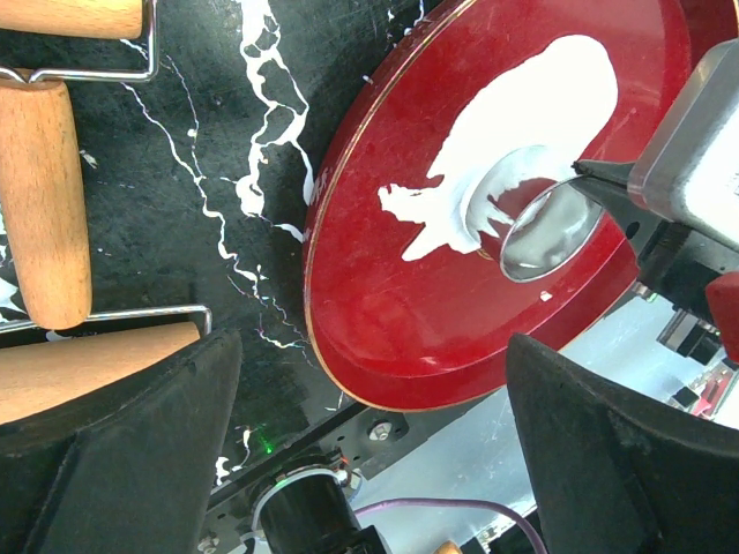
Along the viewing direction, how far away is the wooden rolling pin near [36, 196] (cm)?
About 15.7 cm.
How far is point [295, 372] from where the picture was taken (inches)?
About 12.1 in.
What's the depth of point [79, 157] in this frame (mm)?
About 168 mm.
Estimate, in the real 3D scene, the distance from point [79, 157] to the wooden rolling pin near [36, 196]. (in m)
About 0.020 m.
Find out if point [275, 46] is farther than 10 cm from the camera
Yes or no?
Yes.
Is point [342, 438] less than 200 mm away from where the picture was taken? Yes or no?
No.
